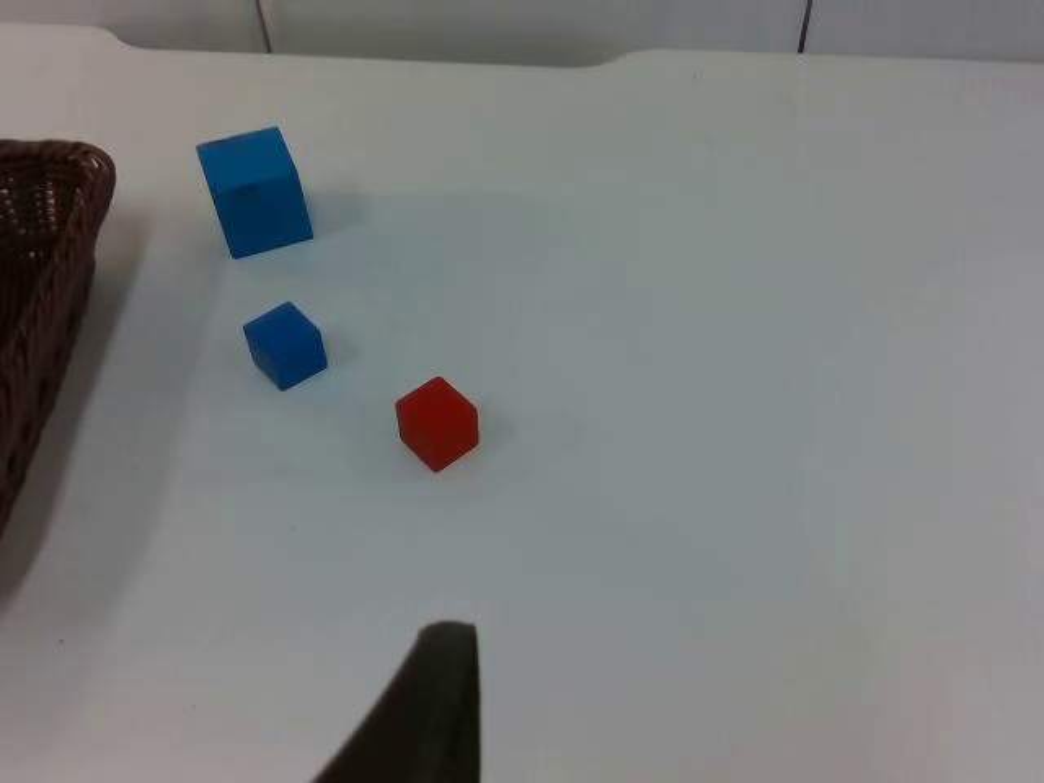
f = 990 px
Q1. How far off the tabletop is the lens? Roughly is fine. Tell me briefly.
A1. It's 39 centimetres up.

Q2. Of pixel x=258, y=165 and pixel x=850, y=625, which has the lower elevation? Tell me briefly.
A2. It's pixel x=850, y=625.

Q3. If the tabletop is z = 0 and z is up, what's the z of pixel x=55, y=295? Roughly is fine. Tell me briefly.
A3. It's 7 centimetres up.

